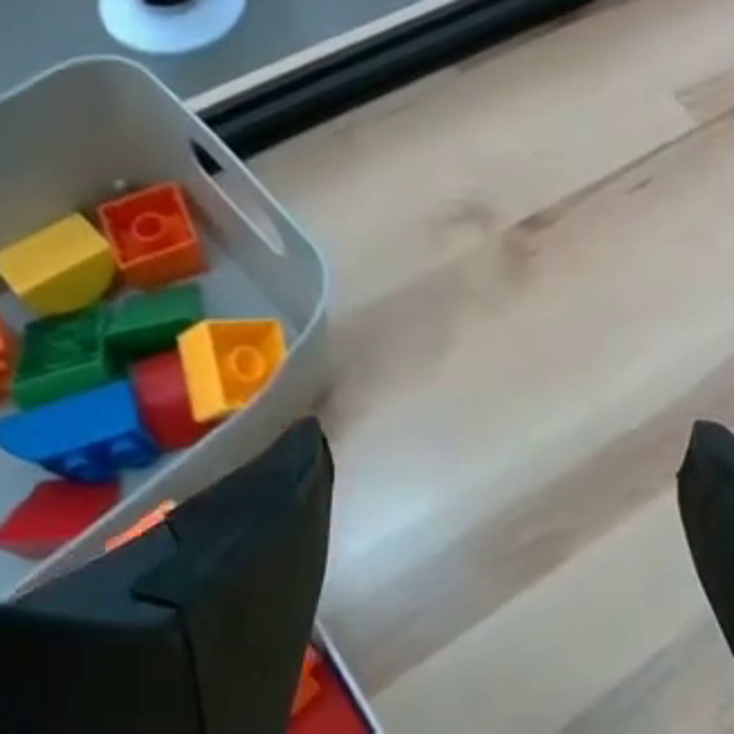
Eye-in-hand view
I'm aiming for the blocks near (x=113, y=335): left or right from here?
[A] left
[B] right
A
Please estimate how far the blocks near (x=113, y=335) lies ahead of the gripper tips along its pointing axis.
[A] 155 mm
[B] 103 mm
A
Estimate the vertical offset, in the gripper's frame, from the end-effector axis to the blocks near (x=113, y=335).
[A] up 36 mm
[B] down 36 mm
B
